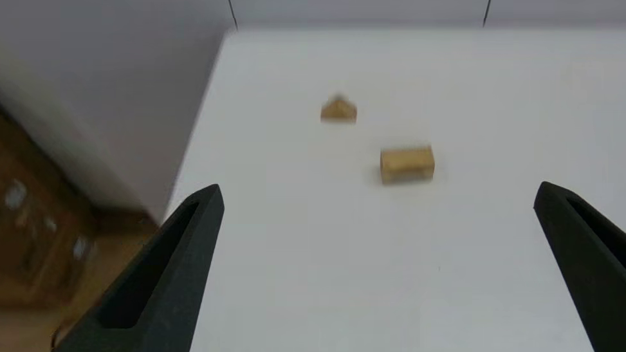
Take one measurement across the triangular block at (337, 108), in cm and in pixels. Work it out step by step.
Physical size ≈ 4.7 cm
Endpoints: (321, 108), (356, 108)
Size in pixels = 356 − 321 = 35 px
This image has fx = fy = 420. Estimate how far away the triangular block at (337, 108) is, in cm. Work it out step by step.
Distance from the camera = focal length × physical size / size in pixels = 420 × 4.7 / 35 = 56.4 cm
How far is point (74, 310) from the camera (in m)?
1.193
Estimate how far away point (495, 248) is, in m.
0.448
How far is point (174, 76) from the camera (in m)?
0.773
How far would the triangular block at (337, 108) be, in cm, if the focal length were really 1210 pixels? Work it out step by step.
Distance from the camera = focal length × physical size / size in pixels = 1210 × 4.7 / 35 = 162.5 cm
